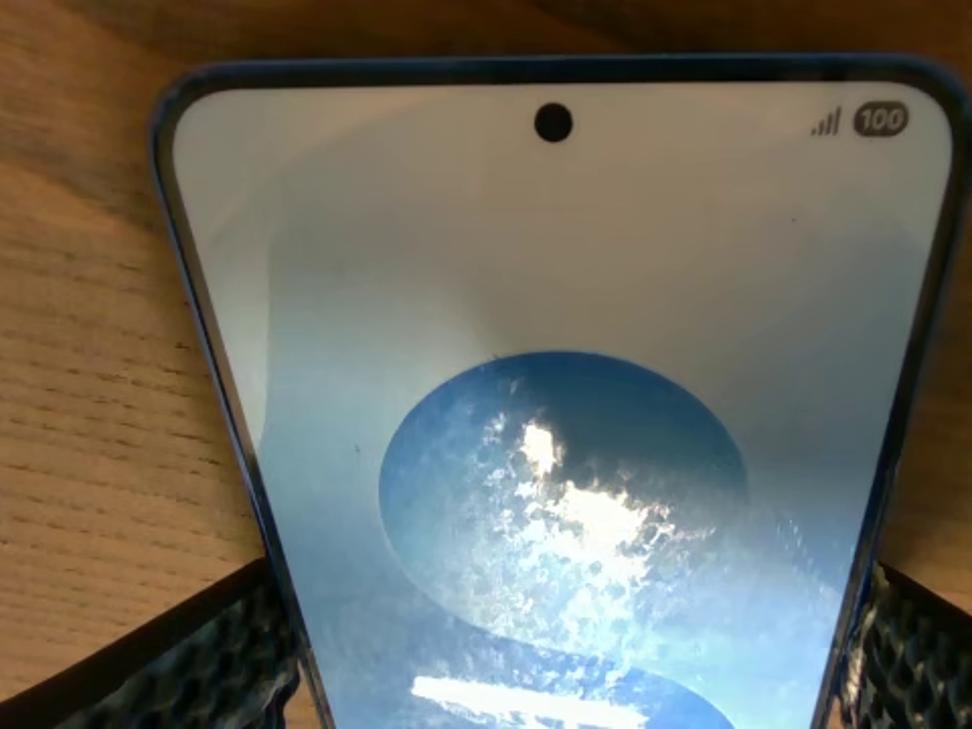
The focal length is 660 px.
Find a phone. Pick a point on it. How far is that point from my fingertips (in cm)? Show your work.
Where the fingertips would meet: at (564, 598), depth ≈ 9.5 cm
Phone: at (561, 272), depth ≈ 6.6 cm
Forward = object depth - fingertip depth = 6.6 - 9.5 = -2.9 cm
Right of the fingertips ≈ 0.0 cm
Down from the fingertips ≈ -4.3 cm
Total distance = √(forward² + right² + down²) = √((-2.9)² + 0.0² + (-4.3)²) = 5.2 cm
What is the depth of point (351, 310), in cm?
6.8
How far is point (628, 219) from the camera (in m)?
0.063
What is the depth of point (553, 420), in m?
0.073
